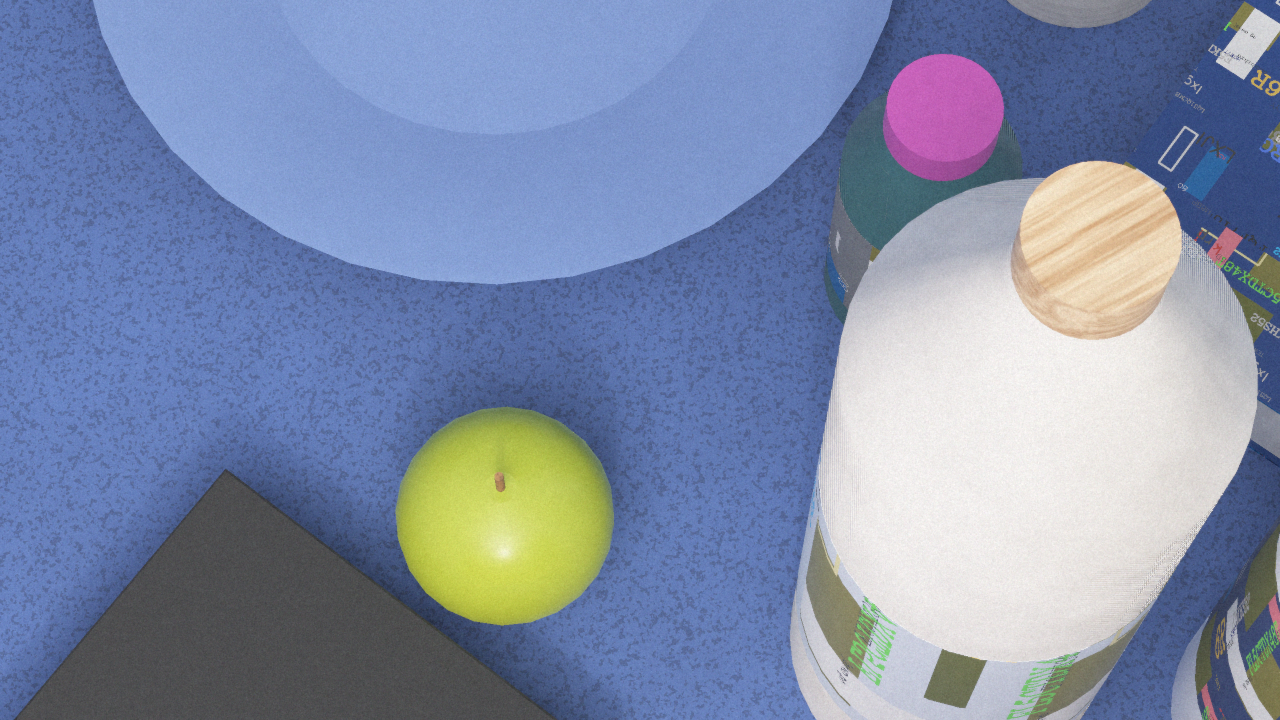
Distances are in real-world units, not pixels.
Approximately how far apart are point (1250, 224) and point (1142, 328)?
0.294 metres

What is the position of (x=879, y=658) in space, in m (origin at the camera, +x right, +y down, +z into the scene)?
(0.058, 0.072, 0.737)

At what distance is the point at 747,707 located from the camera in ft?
2.796

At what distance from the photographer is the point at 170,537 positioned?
0.840 metres

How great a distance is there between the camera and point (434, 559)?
82.0cm

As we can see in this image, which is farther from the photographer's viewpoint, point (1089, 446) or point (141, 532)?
point (141, 532)

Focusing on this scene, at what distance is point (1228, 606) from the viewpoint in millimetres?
774

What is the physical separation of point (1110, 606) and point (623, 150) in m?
0.282

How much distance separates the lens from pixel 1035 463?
60.4 centimetres

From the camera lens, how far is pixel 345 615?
83.3 cm

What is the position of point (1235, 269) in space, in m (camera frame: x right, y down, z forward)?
(0.168, -0.025, 0.856)

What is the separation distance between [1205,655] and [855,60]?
0.211 meters

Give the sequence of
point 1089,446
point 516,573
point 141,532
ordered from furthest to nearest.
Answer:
1. point 141,532
2. point 516,573
3. point 1089,446

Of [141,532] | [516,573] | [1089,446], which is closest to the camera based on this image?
[1089,446]

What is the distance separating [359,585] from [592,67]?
179mm

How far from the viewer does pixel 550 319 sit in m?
0.890

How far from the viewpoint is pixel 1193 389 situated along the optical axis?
23.87 inches

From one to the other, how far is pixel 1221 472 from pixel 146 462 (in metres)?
0.362

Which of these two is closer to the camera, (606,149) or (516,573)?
(516,573)

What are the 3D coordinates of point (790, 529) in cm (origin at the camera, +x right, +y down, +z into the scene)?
(4.3, 4.8, 86.9)

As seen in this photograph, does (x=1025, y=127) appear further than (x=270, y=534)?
Yes

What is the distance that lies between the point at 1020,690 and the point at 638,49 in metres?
0.270

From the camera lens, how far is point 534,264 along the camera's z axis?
34.54 inches
